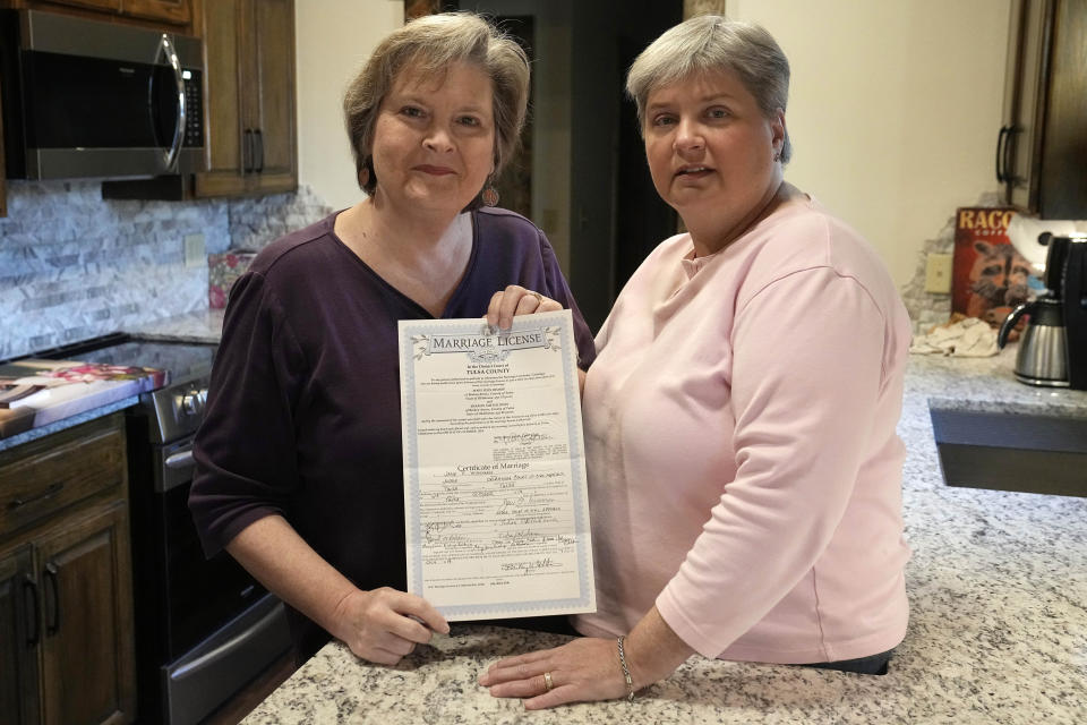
I'd like to know the width of the marriage license document seen at x=495, y=467. Tell me briefly.
Around 0.2 meters, I'd say.
What is the longest dimension of the marriage license document seen at x=495, y=467? Tell me briefly.
0.3 meters.
Quick one: is the woman with short gray hair seen at x=735, y=407 under 0.89 meters wide? Yes or no?
yes
